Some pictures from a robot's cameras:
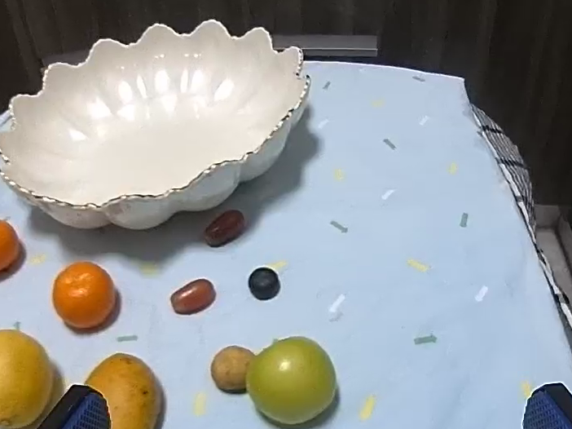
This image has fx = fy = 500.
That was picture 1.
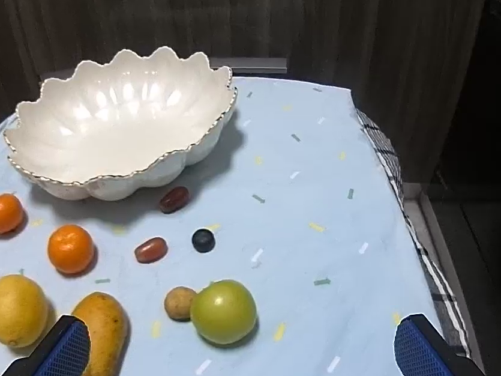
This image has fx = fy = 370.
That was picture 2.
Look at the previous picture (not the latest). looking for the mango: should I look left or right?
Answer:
left
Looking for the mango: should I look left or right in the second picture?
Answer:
left
